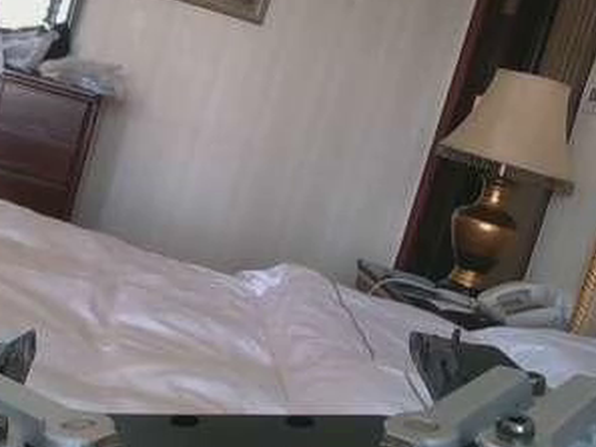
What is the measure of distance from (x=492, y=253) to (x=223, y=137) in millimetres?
1590

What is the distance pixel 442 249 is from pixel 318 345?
2726 mm

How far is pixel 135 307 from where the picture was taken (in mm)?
1316

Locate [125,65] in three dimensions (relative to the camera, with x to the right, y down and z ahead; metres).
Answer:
(-0.819, -0.755, 3.636)

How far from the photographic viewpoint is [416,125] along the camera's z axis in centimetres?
394.7

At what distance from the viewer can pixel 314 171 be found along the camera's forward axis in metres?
3.895

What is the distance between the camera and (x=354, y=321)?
1.484 m

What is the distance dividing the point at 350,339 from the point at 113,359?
0.453m

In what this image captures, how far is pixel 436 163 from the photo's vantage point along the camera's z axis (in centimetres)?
387.9

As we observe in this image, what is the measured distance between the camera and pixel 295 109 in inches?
150.58

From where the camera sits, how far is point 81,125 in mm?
3165

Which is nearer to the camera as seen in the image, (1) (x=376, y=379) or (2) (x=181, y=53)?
(1) (x=376, y=379)

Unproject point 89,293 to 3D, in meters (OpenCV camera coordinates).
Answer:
(-0.349, 0.118, 1.295)

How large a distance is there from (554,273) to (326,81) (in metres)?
1.588

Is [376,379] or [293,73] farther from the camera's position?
[293,73]

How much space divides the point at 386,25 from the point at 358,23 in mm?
138

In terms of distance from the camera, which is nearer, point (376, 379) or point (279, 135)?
point (376, 379)

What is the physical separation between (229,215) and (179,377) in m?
2.849

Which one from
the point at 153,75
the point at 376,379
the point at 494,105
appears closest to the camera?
the point at 376,379

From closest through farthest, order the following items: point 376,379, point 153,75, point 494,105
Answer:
point 376,379, point 494,105, point 153,75

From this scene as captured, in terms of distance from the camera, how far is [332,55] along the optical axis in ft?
12.504

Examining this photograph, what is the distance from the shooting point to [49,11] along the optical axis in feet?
11.391

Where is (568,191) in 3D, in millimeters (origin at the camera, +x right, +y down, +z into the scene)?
(852, -108, 2637)
